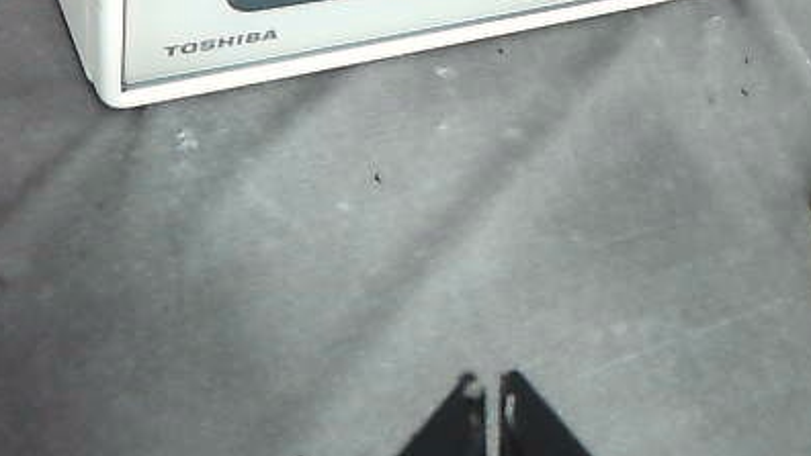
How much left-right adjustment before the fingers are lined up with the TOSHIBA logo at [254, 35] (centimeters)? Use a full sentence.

For the fingers to line up with the TOSHIBA logo at [254, 35], the hand should shift 8.8 centimeters to the left.

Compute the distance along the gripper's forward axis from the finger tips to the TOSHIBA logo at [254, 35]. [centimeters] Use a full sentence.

Depth-wise, along the approach, the TOSHIBA logo at [254, 35] lies in front of the fingers by 22.4 centimeters.

